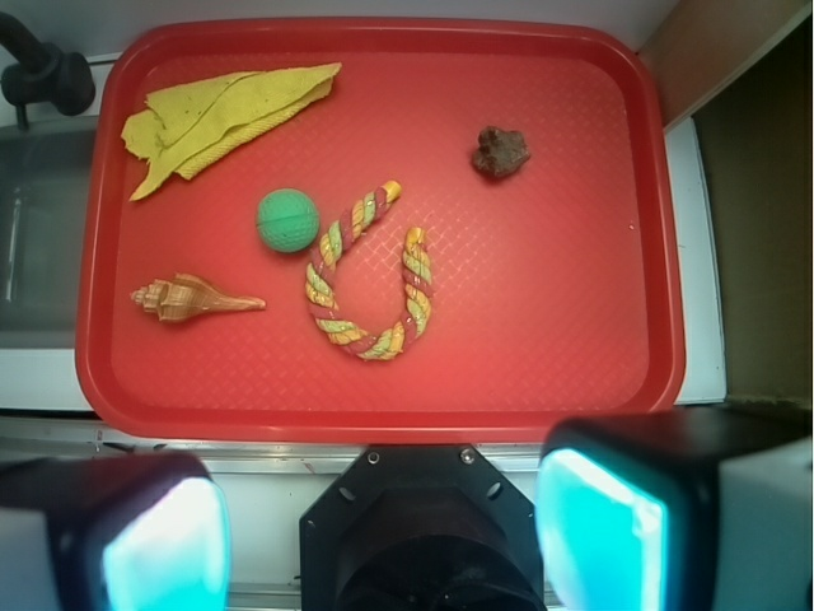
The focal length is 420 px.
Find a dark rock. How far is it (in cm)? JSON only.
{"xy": [503, 152], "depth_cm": 26.4}
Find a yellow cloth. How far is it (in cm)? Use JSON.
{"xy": [218, 115], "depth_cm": 28.0}
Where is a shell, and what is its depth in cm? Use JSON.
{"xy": [192, 302], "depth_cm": 26.0}
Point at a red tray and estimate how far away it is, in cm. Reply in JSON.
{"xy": [383, 413], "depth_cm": 27.0}
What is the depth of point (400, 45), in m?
0.292
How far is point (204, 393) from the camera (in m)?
0.275
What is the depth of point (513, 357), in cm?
27.5
